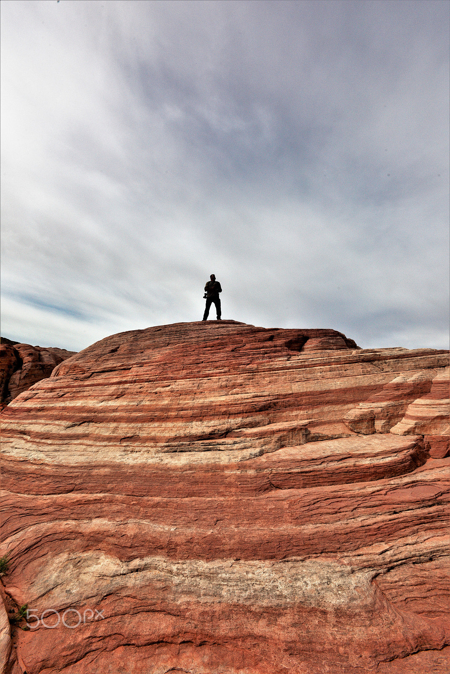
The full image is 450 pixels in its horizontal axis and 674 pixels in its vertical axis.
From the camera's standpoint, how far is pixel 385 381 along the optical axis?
13.5 metres

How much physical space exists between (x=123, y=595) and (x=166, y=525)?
6.78 ft

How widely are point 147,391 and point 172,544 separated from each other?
7592 mm

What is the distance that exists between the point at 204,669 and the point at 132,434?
8.68m

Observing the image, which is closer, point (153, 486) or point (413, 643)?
point (413, 643)

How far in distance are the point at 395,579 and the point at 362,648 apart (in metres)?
2.00

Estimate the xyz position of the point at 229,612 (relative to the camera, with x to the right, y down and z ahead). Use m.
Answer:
(0.12, 7.31, 7.60)

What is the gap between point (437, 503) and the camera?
9461 mm

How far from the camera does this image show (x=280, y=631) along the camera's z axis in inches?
282

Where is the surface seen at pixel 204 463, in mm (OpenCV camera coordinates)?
(-850, 5163, 11680)

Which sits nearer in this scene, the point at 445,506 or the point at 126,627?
the point at 126,627

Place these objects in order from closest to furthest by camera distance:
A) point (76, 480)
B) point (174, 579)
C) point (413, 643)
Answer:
point (413, 643) < point (174, 579) < point (76, 480)

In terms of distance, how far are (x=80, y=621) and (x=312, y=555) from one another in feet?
22.5

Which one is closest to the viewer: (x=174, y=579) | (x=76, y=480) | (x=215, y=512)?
(x=174, y=579)

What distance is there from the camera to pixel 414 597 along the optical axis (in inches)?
300

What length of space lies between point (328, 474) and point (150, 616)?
696cm

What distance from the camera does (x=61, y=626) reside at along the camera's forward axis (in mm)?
8000

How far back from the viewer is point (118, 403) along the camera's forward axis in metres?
15.3

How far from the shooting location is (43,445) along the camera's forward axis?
48.0 feet

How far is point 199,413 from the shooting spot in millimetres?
13672

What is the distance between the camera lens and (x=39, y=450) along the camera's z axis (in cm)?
1438

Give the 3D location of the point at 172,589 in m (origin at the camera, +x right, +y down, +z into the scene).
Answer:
(-1.50, 7.25, 8.23)

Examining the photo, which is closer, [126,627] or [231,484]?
[126,627]
